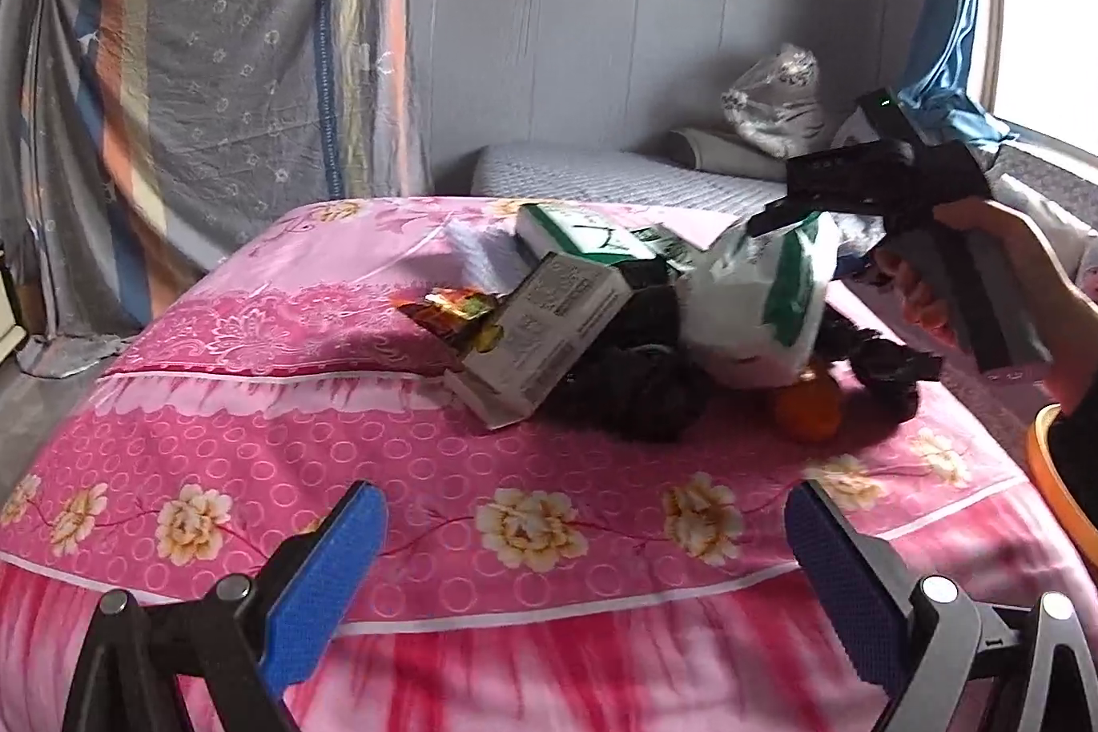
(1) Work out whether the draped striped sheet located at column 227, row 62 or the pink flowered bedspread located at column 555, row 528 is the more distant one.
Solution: draped striped sheet
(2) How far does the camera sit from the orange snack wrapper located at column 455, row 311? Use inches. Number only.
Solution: 12
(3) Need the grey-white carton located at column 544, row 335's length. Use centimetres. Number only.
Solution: 11
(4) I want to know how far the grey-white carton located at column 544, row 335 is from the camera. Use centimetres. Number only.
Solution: 27
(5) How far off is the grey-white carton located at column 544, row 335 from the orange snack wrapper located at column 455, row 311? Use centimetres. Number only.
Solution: 7
